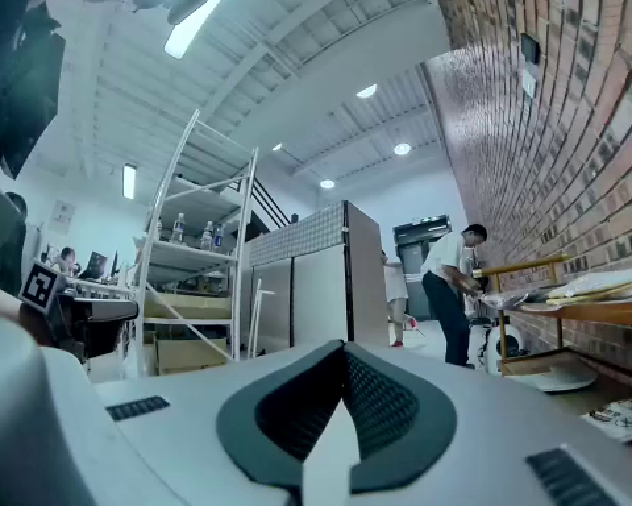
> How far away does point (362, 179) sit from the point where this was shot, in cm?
715 cm
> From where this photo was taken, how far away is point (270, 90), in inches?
71 in
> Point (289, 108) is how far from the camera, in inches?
69 in
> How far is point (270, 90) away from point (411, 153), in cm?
585 cm
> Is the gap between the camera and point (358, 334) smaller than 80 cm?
No
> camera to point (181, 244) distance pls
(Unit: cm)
119 cm
